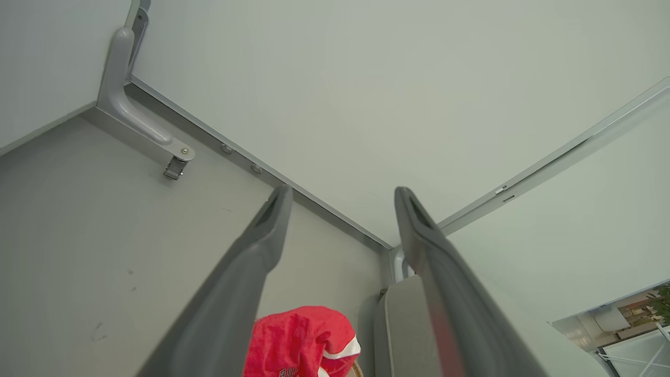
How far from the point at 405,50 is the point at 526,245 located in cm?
78.5

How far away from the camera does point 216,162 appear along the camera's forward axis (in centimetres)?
66.4

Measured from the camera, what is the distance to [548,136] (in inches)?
25.78

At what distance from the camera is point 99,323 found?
33.9 cm

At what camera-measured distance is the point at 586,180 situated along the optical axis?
70.5 centimetres

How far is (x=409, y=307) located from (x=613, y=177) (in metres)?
0.70

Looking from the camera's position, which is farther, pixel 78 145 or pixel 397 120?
pixel 397 120

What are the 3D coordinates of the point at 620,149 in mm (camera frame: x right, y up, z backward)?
(753, 133, -634)

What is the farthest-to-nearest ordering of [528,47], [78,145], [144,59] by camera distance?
[144,59]
[528,47]
[78,145]

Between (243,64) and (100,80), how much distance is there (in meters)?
0.29

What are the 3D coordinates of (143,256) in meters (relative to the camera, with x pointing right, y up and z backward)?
(-0.326, -0.097, -0.423)

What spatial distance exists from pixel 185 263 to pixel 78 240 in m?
0.16

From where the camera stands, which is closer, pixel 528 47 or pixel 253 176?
pixel 528 47

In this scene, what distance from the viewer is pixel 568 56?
527 mm

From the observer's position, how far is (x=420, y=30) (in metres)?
0.53

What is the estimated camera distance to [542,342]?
0.55 meters

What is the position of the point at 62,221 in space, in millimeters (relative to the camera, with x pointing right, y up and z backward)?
(-417, -34, -367)

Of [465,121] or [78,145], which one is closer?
[78,145]

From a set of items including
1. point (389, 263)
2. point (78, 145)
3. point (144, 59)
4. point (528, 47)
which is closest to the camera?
point (78, 145)

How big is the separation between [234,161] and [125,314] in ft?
1.48

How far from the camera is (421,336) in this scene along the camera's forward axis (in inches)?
21.67

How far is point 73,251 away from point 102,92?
0.34m

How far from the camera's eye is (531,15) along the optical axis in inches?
19.16
